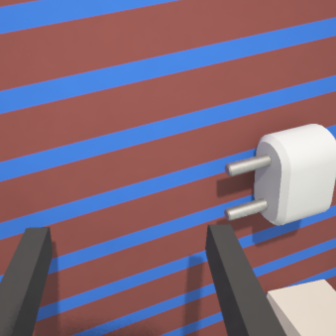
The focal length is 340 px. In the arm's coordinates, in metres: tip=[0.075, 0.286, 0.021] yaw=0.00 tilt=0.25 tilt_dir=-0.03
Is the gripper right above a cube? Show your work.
Cube: at (322, 324)
Where the gripper would land: (118, 209)
Offset right in the picture ≈ 0.084 m
Offset up in the picture ≈ -0.063 m
Picture right, in the arm's axes = (cos(yaw), sin(yaw)) = (cos(0.00), sin(0.00)) = (1.000, 0.000)
Picture up, in the arm's axes = (-sin(yaw), cos(yaw)) = (0.000, 1.000)
Move = offset right × picture right + offset up × picture up = 0.084 × (1.000, 0.000) + (-0.063) × (0.000, 1.000) = (0.084, -0.063) m
Target = tip + move = (0.075, 0.286) + (0.084, -0.063) = (0.159, 0.223) m
Length of the move = √(0.084² + (-0.063)²) = 0.105 m
Lined up (within 0.02 m)? 0.105 ≥ 0.02, so no
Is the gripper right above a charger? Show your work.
Charger: at (289, 174)
Where the gripper would land: (118, 209)
Offset right in the picture ≈ 0.053 m
Offset up in the picture ≈ 0.016 m
Picture right, in the arm's axes = (cos(yaw), sin(yaw)) = (cos(0.00), sin(0.00)) = (1.000, 0.000)
Picture up, in the arm's axes = (-sin(yaw), cos(yaw)) = (0.000, 1.000)
Move = offset right × picture right + offset up × picture up = 0.053 × (1.000, 0.000) + 0.016 × (0.000, 1.000) = (0.053, 0.016) m
Target = tip + move = (0.075, 0.286) + (0.053, 0.016) = (0.128, 0.302) m
Length of the move = √(0.053² + 0.016²) = 0.055 m
Lined up (within 0.02 m)? 0.055 ≥ 0.02, so no
